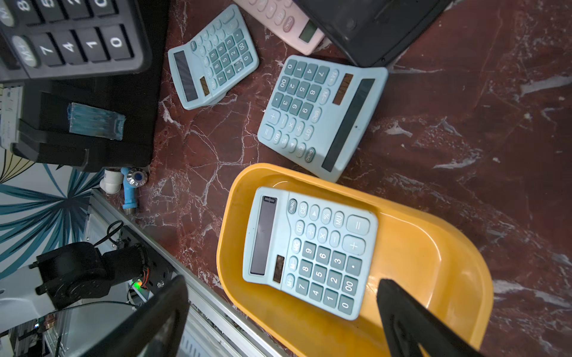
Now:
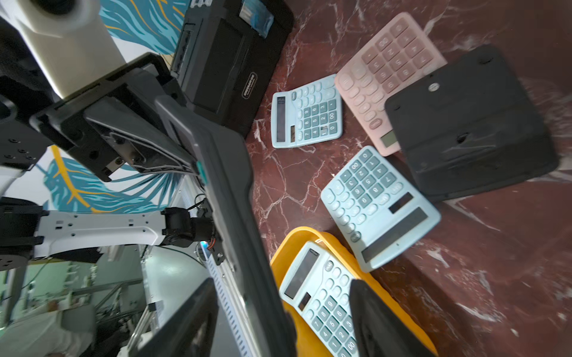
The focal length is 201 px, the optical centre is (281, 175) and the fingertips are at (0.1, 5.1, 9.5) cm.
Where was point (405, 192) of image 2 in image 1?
[343, 74]
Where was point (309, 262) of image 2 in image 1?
[267, 216]
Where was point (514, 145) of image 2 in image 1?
out of view
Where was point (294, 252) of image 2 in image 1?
[246, 214]
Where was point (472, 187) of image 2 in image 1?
[402, 38]
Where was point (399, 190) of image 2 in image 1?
[337, 77]
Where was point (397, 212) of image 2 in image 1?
[343, 100]
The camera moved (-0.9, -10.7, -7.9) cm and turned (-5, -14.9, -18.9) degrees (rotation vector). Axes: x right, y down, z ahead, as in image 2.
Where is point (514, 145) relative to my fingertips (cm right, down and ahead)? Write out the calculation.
Match in image 1: out of view, so can't triangulate
Depth ~ 19.9 cm
Right of the camera ~ 23.2 cm
Down from the camera ~ -2.7 cm
From the fingertips = (right, down, depth) - fingertips = (23.2, -2.7, 19.9) - (0.1, 5.1, 9.5) = (23.1, -7.8, 10.4) cm
Between the fingers? no
